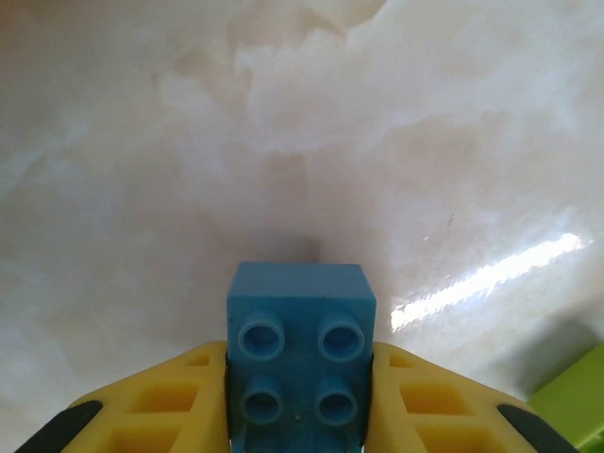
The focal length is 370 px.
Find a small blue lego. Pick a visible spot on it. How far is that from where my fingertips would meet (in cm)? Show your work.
Where the fingertips would meet: pixel (298, 365), depth ~ 9.4 cm
Small blue lego: pixel (300, 316), depth ~ 7.7 cm
Ahead = object depth - fingertip depth = 7.7 - 9.4 = -1.7 cm
Right of the fingertips ~ 0.0 cm
Down from the fingertips ~ -1.6 cm
Total distance = sqrt(ahead**2 + right**2 + down**2) = sqrt((-1.7)**2 + 0.0**2 + (-1.6)**2) = 2.3 cm
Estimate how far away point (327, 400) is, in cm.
8.1
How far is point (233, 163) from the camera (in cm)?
10.4
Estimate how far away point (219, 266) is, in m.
0.110
